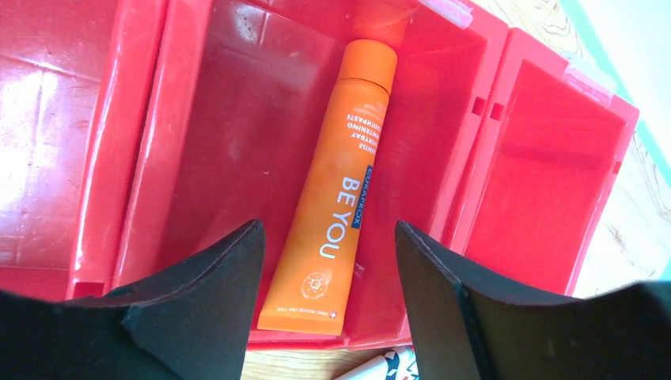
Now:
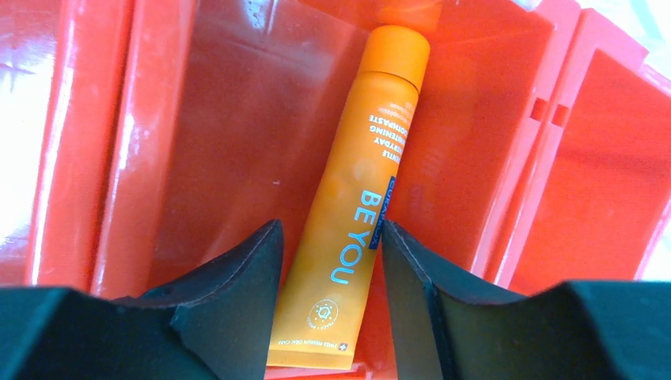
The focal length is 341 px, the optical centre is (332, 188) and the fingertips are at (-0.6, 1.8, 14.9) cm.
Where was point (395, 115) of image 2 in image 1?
[368, 113]
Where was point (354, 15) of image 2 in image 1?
[334, 30]
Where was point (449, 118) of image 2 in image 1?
[413, 116]
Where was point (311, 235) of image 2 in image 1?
[301, 216]
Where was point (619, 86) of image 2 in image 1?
[546, 91]
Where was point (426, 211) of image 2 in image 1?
[394, 194]
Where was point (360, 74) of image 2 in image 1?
[339, 80]
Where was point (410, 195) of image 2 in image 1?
[380, 180]
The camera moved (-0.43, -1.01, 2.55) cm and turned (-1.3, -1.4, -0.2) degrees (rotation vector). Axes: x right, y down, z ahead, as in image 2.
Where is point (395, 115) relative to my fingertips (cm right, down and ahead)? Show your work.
Same point in image 1: (368, 113)
Lens distortion: small
With the camera's turn undone = (368, 113) rotated by (1.3, 1.4, 0.2) degrees = (377, 105)
Parallax in x = 377 - 395 = -18 px
Pixels from centre = 377 - 332 = 45 px
Depth = (focal length * move right - pixels from centre * move ahead) / parallax = (341 * (-0.43) - 45 * 2.55) / (-18) = (-146.63 - 114.75) / (-18) = -261.38 / (-18) = 14.5 cm
Right of the camera = (x - centre x) * depth / focal length = (395 - 332) * 14.5 / 341 = 2.7 cm
Down from the camera = (y - centre y) * depth / focal length = (115 - 188) * 14.5 / 341 = -3.1 cm
Offset = (right, down, depth) - fingertips = (2.7, -3.1, 14.5) - (-0.6, 1.8, 14.9) = (3.3, -4.9, -0.4) cm
Between the fingers? no
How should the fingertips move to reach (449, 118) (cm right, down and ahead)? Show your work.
Same point in image 1: (413, 116)
Lens distortion: small
With the camera's turn undone = (413, 116) rotated by (1.3, 1.4, 0.2) degrees = (423, 108)
Parallax in x = 423 - 449 = -26 px
Pixels from centre = 423 - 332 = 91 px
Depth = (focal length * move right - pixels from centre * move ahead) / parallax = (341 * (-0.43) - 91 * 2.55) / (-26) = (-146.63 - 232.05) / (-26) = -378.68 / (-26) = 14.6 cm
Right of the camera = (x - centre x) * depth / focal length = (449 - 332) * 14.6 / 341 = 5.0 cm
Down from the camera = (y - centre y) * depth / focal length = (118 - 188) * 14.6 / 341 = -3.0 cm
Offset = (right, down, depth) - fingertips = (5.0, -3.0, 14.6) - (-0.6, 1.8, 14.9) = (5.6, -4.8, -0.3) cm
Between the fingers? no
